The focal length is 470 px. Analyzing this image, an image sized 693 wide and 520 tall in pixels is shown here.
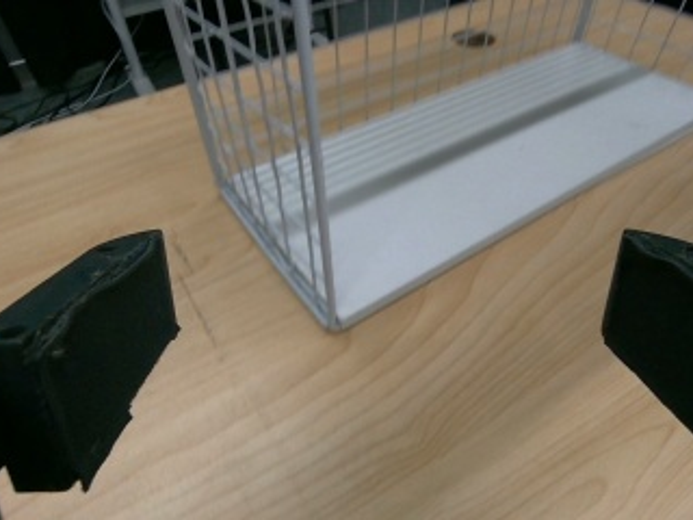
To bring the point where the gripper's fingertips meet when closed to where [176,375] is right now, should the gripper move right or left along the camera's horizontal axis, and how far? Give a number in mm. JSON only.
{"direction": "left", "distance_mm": 103}

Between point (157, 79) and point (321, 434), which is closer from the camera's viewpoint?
point (321, 434)

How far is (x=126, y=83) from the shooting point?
1.837 meters

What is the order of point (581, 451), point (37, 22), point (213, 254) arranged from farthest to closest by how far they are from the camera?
point (37, 22), point (213, 254), point (581, 451)

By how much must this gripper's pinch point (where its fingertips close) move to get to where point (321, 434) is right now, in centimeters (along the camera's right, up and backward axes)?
(-2.4, -8.2, -11.4)

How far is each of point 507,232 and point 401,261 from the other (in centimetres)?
7.9

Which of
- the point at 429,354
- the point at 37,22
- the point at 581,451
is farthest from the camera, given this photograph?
the point at 37,22

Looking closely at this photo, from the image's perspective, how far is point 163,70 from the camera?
1.935 meters

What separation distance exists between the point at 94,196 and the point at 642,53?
21.64 inches

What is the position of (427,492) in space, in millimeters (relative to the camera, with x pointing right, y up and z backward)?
(36, -103, -205)

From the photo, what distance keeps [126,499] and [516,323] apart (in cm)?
21.3

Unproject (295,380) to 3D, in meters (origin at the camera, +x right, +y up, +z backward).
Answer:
(-0.026, -0.063, -0.246)

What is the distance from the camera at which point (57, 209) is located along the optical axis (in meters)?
0.350

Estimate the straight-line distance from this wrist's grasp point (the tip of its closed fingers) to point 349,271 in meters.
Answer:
0.168

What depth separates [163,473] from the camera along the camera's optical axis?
218 millimetres

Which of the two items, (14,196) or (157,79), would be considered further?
(157,79)

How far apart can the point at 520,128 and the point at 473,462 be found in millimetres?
265

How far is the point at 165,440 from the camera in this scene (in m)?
0.228

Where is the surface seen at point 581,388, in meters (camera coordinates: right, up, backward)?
(0.119, -0.065, -0.233)

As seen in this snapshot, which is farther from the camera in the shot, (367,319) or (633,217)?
(633,217)

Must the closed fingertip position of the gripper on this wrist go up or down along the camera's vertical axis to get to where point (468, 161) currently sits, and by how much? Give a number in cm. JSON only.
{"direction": "up", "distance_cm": 7.4}

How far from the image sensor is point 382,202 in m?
0.318

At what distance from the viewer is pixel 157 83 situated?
186.7 cm

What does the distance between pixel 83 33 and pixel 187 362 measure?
2.027 m

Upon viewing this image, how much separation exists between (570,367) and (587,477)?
5.5 centimetres

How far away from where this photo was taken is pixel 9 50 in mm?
1759

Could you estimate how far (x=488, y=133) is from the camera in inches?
14.45
